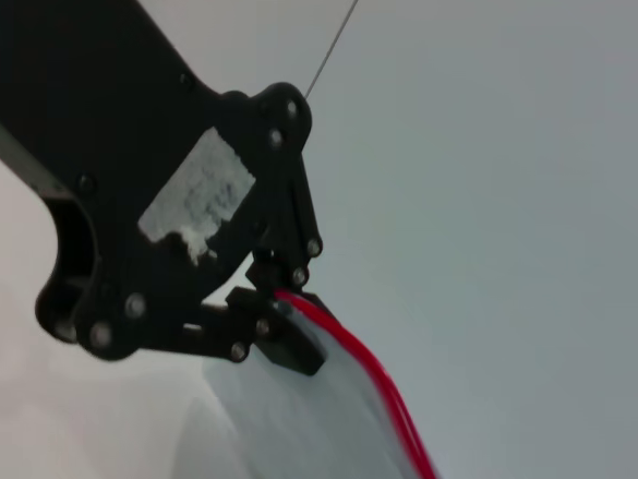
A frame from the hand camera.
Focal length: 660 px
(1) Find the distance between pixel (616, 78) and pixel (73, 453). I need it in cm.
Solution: About 33.1 cm
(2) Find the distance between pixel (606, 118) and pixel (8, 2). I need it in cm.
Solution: About 30.8 cm
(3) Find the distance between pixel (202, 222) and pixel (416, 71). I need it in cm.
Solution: About 30.0 cm
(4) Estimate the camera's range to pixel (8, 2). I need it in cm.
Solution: About 11.0 cm
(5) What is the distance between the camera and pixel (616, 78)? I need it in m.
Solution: About 0.341 m
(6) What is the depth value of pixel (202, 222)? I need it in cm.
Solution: About 14.7 cm
